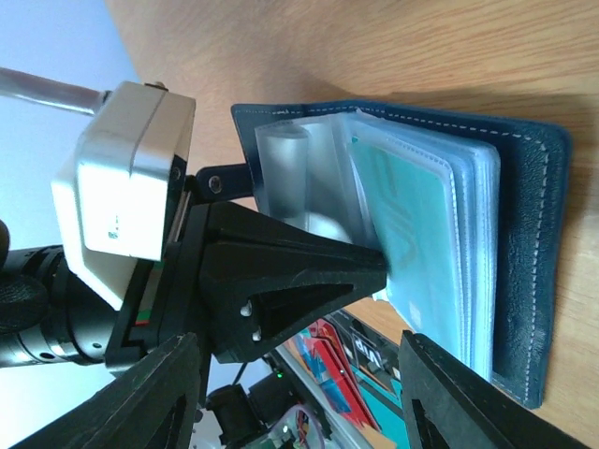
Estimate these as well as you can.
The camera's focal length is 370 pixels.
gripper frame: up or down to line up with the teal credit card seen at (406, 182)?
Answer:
up
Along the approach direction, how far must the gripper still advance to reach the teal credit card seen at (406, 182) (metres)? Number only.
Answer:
0.039
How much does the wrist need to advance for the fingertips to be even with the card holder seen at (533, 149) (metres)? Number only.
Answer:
0.013
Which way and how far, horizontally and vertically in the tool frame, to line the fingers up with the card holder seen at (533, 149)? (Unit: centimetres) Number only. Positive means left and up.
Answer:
[-5.5, 5.0]
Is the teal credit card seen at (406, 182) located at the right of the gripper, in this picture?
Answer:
yep
